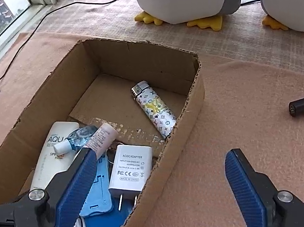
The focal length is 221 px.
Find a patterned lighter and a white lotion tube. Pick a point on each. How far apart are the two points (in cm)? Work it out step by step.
Patterned lighter: pixel (156, 112), depth ≈ 22.9 cm
White lotion tube: pixel (54, 156), depth ≈ 21.0 cm
Difference across the image ≈ 11.9 cm
Depth difference = 22.9 - 21.0 = 1.9 cm
Distance = √(difference across the image² + depth difference²) = √(11.9² + 1.9²) = 12.1 cm
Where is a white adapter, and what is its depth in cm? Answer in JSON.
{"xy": [129, 167], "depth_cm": 18.3}
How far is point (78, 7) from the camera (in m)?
0.484
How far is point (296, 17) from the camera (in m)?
0.253
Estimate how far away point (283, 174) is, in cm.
17.5
